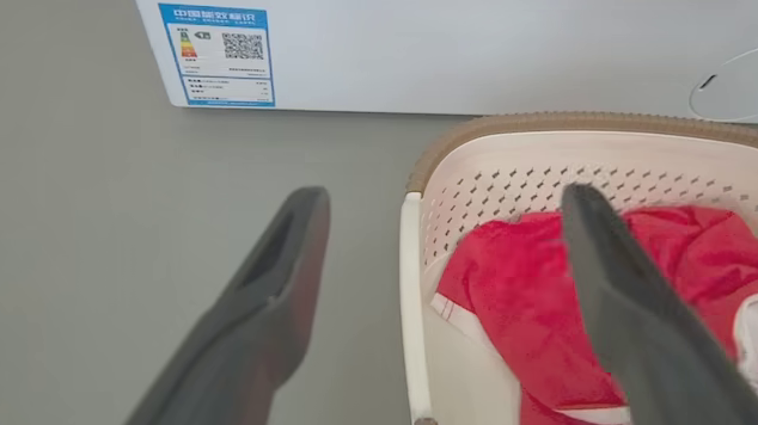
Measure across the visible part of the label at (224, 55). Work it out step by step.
Actual size ≈ 7.4 cm
Edge pixels: (173, 55), (269, 55)
Size in the image = 269 - 173 = 96 px
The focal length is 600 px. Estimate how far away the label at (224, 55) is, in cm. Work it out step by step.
Distance from the camera = focal length × actual size / size in the image = 600 × 7.4 / 96 = 46.2 cm
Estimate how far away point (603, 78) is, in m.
0.532
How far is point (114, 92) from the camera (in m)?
0.548
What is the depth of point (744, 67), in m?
0.533
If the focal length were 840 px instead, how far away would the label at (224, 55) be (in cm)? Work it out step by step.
Distance from the camera = focal length × actual size / size in the image = 840 × 7.4 / 96 = 64.8 cm
